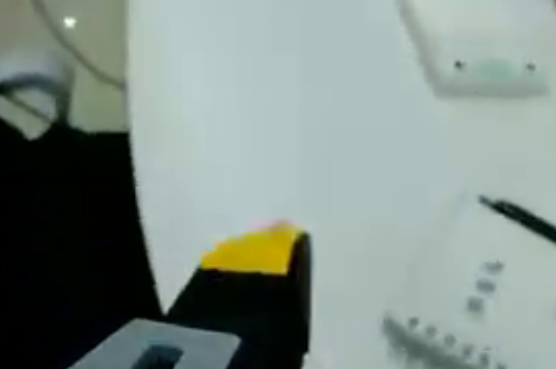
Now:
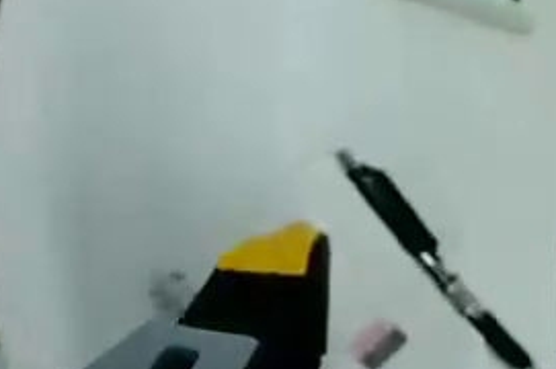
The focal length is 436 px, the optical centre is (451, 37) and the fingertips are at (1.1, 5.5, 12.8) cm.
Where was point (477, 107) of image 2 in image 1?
[541, 148]
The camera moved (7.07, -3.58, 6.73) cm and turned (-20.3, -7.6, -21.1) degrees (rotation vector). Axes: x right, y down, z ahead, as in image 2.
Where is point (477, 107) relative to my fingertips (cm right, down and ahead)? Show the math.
Same point in image 1: (541, 148)
Lens distortion: small
Without the rotation = (541, 148) rotated by (20.3, 7.6, 21.1) degrees = (580, 31)
Shift in x = 580 - 477 = 103 px
Pixels from centre = 580 - 451 = 129 px
Depth = (focal length × move right - pixels from centre × move ahead) / shift = (436 × 7.07 - 129 × 6.73) / 103 = (3082.52 - 868.17) / 103 = 2214.35 / 103 = 21.5 cm
Right of the camera = (x - centre x) × depth / focal length = (477 - 451) × 21.5 / 436 = 1.3 cm
Down from the camera = (y - centre y) × depth / focal length = (107 - 37) × 21.5 / 436 = 3.5 cm
From the fingertips = (right, down, depth) - fingertips = (1.3, 3.5, 21.5) - (1.1, 5.5, 12.8) = (0.2, -2.0, 8.7) cm
Between the fingers? no
